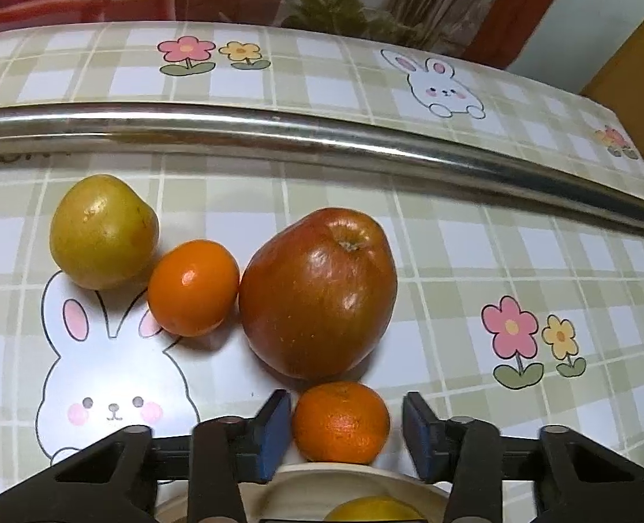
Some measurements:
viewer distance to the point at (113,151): 8.0 inches.
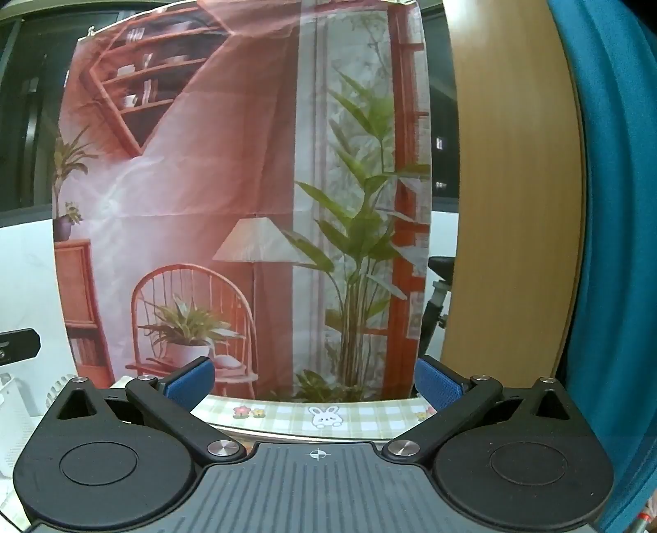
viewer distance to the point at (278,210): 32.2 inches.
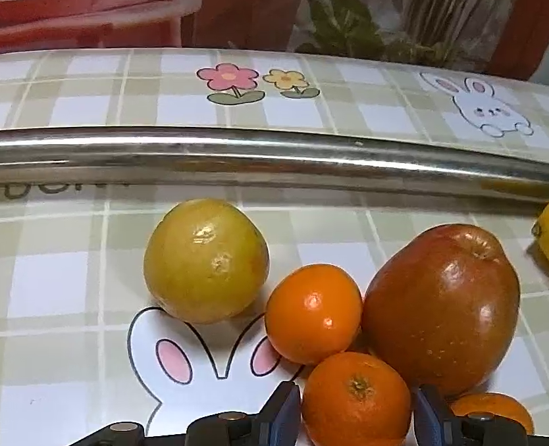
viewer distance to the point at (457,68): 24.1 inches.
